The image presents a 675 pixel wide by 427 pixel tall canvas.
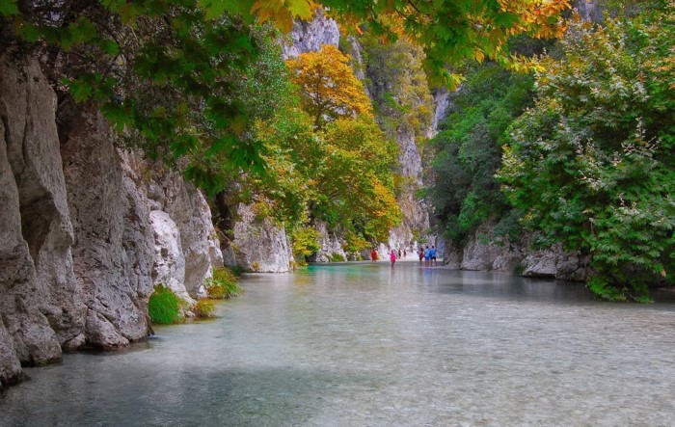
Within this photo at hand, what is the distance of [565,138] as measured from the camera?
15.9 meters

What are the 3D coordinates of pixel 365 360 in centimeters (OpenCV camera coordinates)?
(35, 181, 730)

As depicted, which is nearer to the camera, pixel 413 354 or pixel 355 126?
pixel 413 354

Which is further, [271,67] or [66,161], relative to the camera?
[271,67]

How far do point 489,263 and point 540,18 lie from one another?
29775 mm

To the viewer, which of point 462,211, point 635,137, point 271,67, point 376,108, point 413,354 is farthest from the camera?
point 376,108

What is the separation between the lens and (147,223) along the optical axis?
9.38 meters

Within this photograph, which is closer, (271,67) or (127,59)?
(127,59)

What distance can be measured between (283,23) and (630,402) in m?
4.79

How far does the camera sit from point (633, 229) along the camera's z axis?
1437 cm

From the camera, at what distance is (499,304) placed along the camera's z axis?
14.4 metres

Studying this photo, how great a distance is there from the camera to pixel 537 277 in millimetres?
27297

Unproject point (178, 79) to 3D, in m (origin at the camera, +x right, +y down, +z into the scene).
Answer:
(-1.14, -0.97, 4.29)

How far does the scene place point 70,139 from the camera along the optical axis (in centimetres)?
811

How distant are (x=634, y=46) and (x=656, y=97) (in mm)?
2564

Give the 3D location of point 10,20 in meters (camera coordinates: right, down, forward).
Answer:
(-2.95, -1.74, 5.36)

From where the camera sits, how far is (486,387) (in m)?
5.99

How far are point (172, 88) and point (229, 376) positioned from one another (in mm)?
3410

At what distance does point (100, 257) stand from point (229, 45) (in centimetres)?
488

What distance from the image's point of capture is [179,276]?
37.0 feet

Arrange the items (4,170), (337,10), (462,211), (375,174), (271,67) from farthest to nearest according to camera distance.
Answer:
(375,174)
(462,211)
(271,67)
(4,170)
(337,10)

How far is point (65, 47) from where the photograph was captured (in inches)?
165

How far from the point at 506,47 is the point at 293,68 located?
35.9 metres
